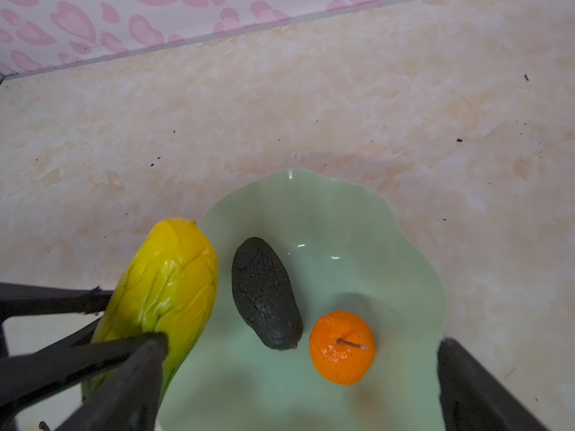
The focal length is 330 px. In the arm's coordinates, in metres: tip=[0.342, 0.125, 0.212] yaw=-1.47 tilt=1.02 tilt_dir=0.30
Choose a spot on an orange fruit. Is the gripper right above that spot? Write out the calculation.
Orange fruit: at (343, 349)
Spot straight below the gripper: (362, 366)
Error right in the image: about -0.012 m
Error up in the image: about 0.010 m
Image right, in the arm's axes = (cos(yaw), sin(yaw)) = (cos(-1.47), sin(-1.47)) = (0.101, -0.995)
Image up, in the arm's axes = (-sin(yaw), cos(yaw)) = (0.995, 0.101)
Move = error right * image right + error up * image up = -0.012 * (0.101, -0.995) + 0.010 * (0.995, 0.101) = (0.009, 0.013) m
Target = tip + move = (0.342, 0.125) + (0.009, 0.013) = (0.351, 0.138) m
Distance to move = sqrt(0.009^2 + 0.013^2) = 0.016 m
Lined up (within 0.02 m)? 0.016 < 0.02, so yes
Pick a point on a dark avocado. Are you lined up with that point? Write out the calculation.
Dark avocado: at (262, 290)
Spot straight below the gripper: (362, 366)
Error right in the image: about -0.074 m
Error up in the image: about 0.052 m
Image right, in the arm's axes = (cos(yaw), sin(yaw)) = (cos(-1.47), sin(-1.47)) = (0.101, -0.995)
Image up, in the arm's axes = (-sin(yaw), cos(yaw)) = (0.995, 0.101)
Move = error right * image right + error up * image up = -0.074 * (0.101, -0.995) + 0.052 * (0.995, 0.101) = (0.044, 0.079) m
Target = tip + move = (0.342, 0.125) + (0.044, 0.079) = (0.386, 0.204) m
Distance to move = sqrt(0.044^2 + 0.079^2) = 0.090 m
Lined up (within 0.02 m)? 0.090 >= 0.02, so no
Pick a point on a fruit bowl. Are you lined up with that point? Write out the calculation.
Fruit bowl: at (249, 405)
Spot straight below the gripper: (362, 366)
Error right in the image: about -0.096 m
Error up in the image: about -0.024 m
Image right, in the arm's axes = (cos(yaw), sin(yaw)) = (cos(-1.47), sin(-1.47)) = (0.101, -0.995)
Image up, in the arm's axes = (-sin(yaw), cos(yaw)) = (0.995, 0.101)
Move = error right * image right + error up * image up = -0.096 * (0.101, -0.995) + (-0.024) * (0.995, 0.101) = (-0.034, 0.093) m
Target = tip + move = (0.342, 0.125) + (-0.034, 0.093) = (0.308, 0.218) m
Distance to move = sqrt((-0.034)^2 + 0.093^2) = 0.099 m
Lined up (within 0.02 m)? 0.099 >= 0.02, so no
